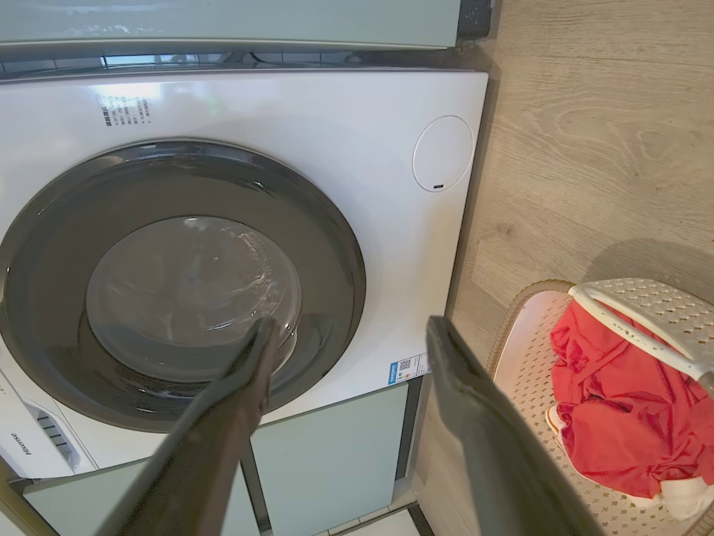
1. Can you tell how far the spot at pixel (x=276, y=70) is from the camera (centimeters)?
44.4
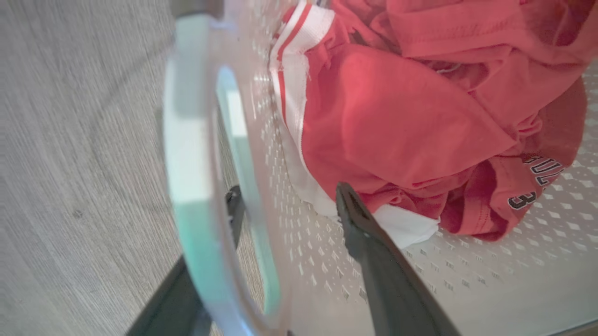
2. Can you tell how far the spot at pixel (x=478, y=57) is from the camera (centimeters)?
12.9
